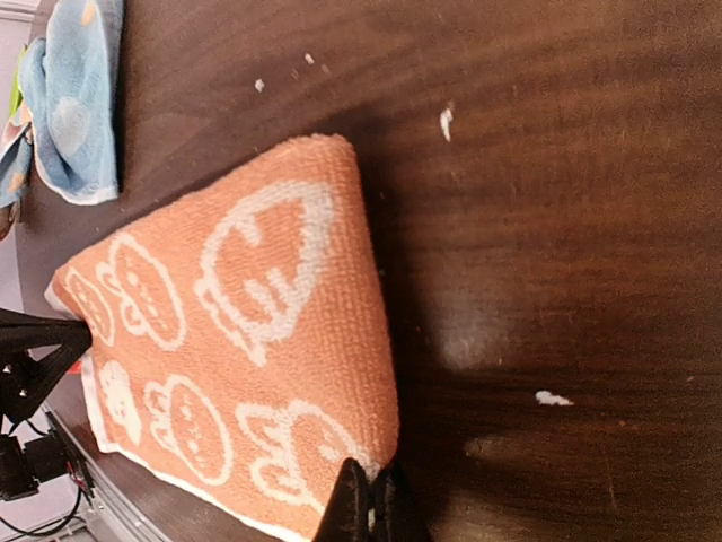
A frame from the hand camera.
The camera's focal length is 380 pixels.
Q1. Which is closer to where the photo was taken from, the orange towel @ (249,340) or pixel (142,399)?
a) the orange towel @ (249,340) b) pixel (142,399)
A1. a)

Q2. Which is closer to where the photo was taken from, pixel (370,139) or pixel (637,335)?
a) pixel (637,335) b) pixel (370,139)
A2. a)

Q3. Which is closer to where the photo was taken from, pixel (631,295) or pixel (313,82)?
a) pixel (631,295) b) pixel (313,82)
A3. a)

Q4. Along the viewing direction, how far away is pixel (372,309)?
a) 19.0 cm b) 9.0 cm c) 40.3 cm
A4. b)

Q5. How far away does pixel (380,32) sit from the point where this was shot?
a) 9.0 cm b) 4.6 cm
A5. a)

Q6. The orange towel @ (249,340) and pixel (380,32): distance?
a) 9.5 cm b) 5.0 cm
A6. a)

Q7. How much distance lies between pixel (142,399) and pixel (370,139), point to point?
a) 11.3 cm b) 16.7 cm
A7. b)

